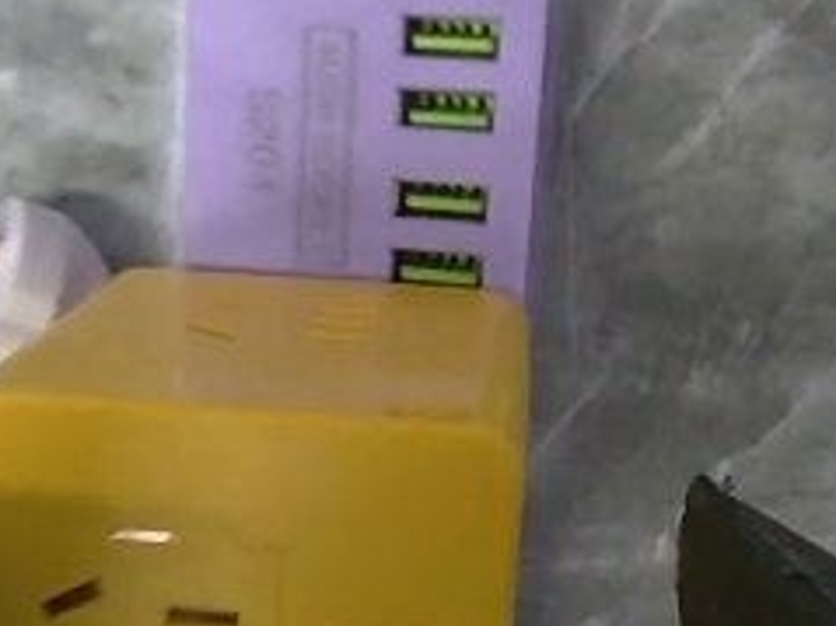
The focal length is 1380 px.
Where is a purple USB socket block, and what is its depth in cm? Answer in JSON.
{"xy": [362, 54], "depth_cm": 18.3}
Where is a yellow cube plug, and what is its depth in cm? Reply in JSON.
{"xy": [239, 491], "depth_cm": 13.6}
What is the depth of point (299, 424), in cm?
13.4
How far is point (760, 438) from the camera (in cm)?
21.5
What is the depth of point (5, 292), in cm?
20.6
